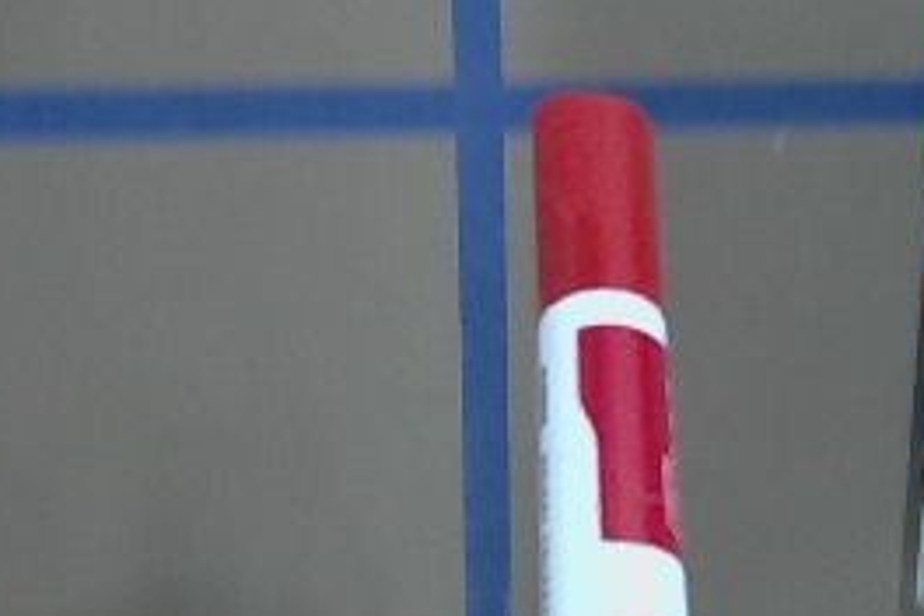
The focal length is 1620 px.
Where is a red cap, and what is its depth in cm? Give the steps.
Pixel: (589, 141)
Opposite edges: (538, 201), (653, 195)
Span in the image = sqrt((653 - 538)^2 + (201 - 195)^2) = 115 px
Real span: about 1.3 cm
Distance from the camera = focal length * real span / span in the image = 1620 * 1.3 / 115 = 18.3 cm
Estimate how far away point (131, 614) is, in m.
0.33
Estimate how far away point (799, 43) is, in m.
0.34
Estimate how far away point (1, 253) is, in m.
0.32
